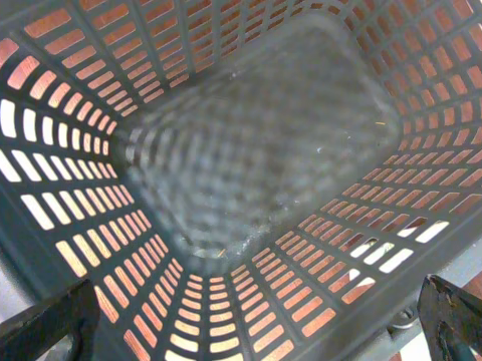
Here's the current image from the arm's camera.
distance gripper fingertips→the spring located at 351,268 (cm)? Spring not found.
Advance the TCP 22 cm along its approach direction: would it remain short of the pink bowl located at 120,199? Not visible.
Is a grey basket in the frame? Yes.
